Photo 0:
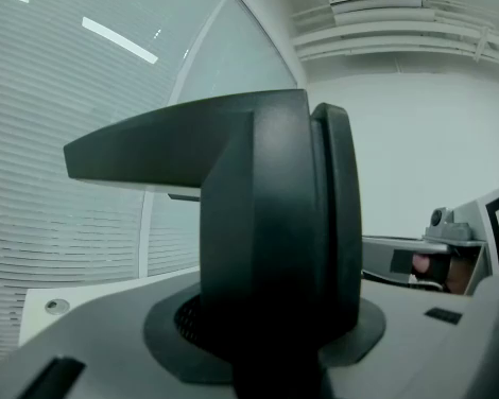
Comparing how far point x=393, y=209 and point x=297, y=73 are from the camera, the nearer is point x=393, y=209.
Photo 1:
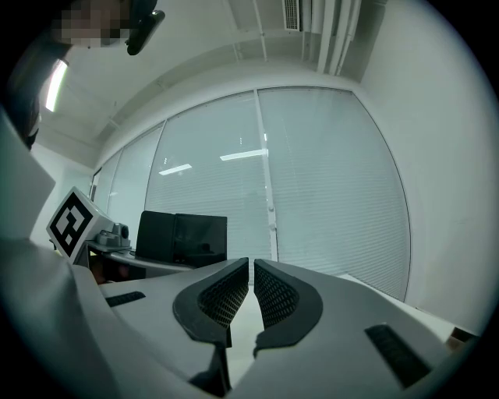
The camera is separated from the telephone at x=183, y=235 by 5.4 inches.
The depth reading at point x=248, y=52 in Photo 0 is 30.4 inches.
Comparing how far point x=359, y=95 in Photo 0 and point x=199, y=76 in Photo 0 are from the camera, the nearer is point x=199, y=76 in Photo 0.
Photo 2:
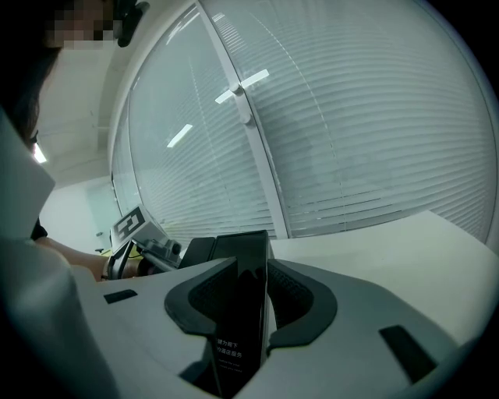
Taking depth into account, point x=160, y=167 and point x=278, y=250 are 27.0 inches apart.
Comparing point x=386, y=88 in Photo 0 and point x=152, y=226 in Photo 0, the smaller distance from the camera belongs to point x=152, y=226 in Photo 0.
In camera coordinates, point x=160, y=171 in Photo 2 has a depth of 21.9 inches.
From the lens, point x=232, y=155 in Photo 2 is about 14.0 inches away.
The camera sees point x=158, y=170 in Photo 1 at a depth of 34.8 inches.
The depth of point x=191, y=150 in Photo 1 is 33.9 inches.
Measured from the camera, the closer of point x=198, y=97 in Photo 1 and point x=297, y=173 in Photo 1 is point x=297, y=173 in Photo 1.
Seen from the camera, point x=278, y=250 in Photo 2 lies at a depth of 11.4 inches.
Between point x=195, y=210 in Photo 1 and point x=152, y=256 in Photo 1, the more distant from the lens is point x=195, y=210 in Photo 1.
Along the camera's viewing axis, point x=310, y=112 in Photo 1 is 30.3 inches out.
